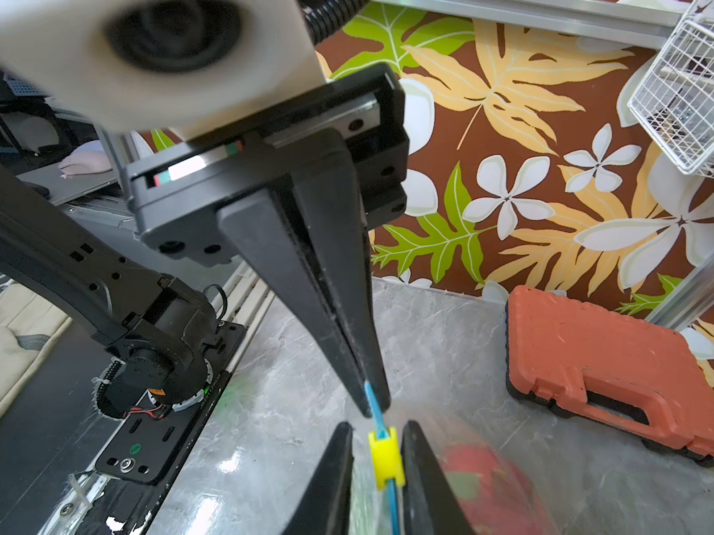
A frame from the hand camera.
Q1. If I'm looking through this camera, how far away is the surface at <225, 187>? Measure in inches.
A1. 3.9 inches

Q2. For the surface at <202, 472> and the surface at <209, 150>, how much farther from the camera is the first? Measure in inches.
A2. 9.4 inches

Q3. does the surface at <188, 207> sit closer to the lens than the surface at <532, 211> does
Answer yes or no.
A3. yes

Q4. What's the camera depth reading for the surface at <600, 290>? Measure in inches.
A4. 21.8 inches

Q5. How far is the surface at <657, 274> from me, looking through this camera? Measure in inches.
A5. 20.0 inches

Q6. Roughly how far is the surface at <209, 150> from the surface at <202, 472> in the actual scene? Measure in inches.
A6. 14.3 inches

Q7. Measure how far the surface at <657, 274> and the surface at <188, 207> are from each other. Measure in inches.
A7. 28.5 inches

